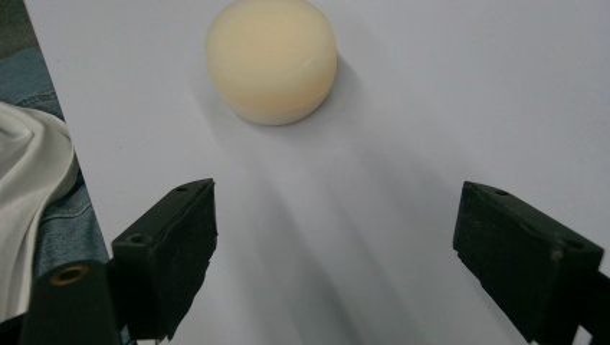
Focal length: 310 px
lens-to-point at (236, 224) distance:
14.7 centimetres
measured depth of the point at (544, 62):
17.7 centimetres
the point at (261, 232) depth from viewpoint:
14.5 centimetres
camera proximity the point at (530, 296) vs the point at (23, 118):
The point at (530, 296)
